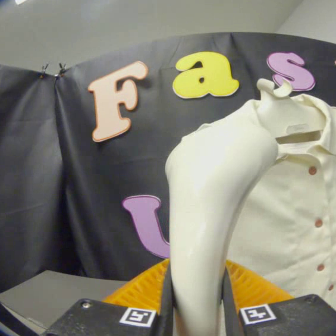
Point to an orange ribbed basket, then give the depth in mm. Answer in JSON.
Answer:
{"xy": [252, 286], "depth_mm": 82}

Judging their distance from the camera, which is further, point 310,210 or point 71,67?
point 71,67

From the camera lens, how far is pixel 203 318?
8.5 cm

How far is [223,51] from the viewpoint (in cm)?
61.9

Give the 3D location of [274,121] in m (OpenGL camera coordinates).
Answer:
(0.173, 0.092, -0.281)

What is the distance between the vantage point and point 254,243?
24.5 centimetres

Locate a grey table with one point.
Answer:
[52, 292]

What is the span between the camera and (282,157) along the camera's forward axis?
247mm

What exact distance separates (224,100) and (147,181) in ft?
1.309

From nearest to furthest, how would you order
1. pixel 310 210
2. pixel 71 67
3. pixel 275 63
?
1. pixel 310 210
2. pixel 275 63
3. pixel 71 67

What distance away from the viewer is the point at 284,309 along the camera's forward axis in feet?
0.157

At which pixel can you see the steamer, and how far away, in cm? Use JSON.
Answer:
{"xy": [210, 194], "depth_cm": 11.2}

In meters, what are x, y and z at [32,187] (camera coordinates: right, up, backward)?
(-0.481, -0.068, -0.558)

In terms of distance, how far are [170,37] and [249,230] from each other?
88.6 cm

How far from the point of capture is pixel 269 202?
251 mm

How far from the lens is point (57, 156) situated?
0.643 m

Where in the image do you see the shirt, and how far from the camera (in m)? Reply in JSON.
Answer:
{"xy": [326, 194], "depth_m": 0.227}

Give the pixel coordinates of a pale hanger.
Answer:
[290,113]

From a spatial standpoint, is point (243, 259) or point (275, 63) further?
point (275, 63)

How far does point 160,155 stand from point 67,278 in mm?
551

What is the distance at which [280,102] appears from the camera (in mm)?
288

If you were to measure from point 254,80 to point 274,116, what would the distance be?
419 millimetres
